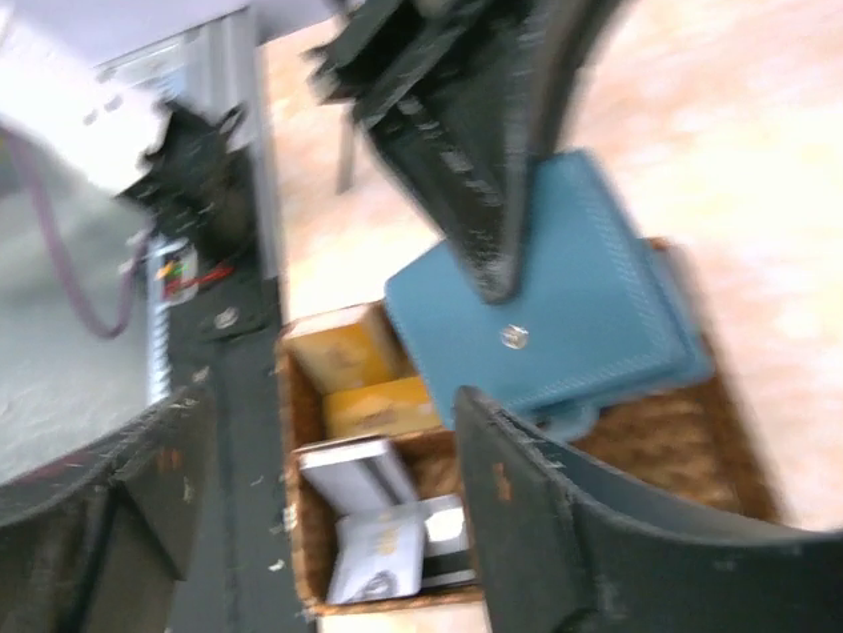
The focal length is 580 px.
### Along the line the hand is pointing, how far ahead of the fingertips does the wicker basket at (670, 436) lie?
About 0.103 m.

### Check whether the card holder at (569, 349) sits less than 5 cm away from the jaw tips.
No.

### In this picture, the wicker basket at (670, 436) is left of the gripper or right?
Right.

